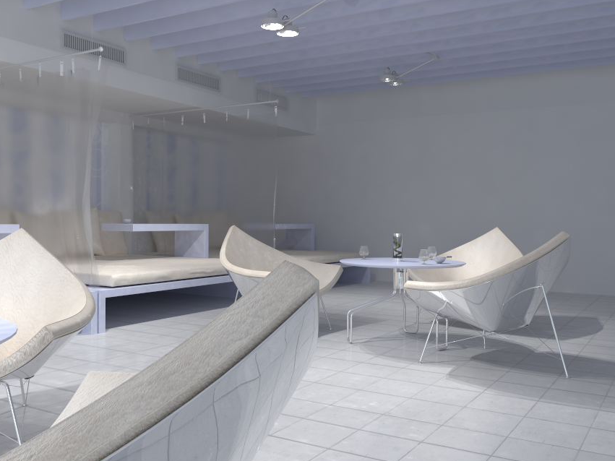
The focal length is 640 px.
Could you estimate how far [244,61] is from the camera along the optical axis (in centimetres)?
694

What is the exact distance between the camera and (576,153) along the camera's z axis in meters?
7.31

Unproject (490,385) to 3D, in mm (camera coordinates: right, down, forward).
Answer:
(896, 760, 3164)

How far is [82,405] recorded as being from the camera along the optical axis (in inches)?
52.5

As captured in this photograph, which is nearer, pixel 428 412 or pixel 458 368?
pixel 428 412

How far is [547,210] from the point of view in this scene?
24.5 feet

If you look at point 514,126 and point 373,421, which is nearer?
point 373,421

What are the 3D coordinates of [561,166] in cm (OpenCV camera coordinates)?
(291, -73, 738)

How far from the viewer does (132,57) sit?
6.02m

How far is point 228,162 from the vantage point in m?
6.60

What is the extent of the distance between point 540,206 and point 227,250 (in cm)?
445

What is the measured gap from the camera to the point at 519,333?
464 centimetres

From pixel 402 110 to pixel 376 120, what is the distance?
38cm

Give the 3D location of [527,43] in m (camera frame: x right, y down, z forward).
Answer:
(2.09, -1.77, 6.11)

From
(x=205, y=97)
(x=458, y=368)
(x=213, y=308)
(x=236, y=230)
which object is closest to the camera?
(x=458, y=368)

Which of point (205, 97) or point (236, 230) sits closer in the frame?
point (236, 230)

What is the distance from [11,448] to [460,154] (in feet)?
21.9

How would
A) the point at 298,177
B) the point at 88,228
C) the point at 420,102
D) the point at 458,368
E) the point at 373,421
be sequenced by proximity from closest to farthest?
the point at 373,421 → the point at 458,368 → the point at 88,228 → the point at 420,102 → the point at 298,177

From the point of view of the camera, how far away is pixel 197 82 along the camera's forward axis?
22.3 feet

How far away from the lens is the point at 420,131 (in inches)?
324

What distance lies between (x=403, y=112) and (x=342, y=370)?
18.1 feet

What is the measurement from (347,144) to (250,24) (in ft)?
11.1

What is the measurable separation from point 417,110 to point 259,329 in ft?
25.9
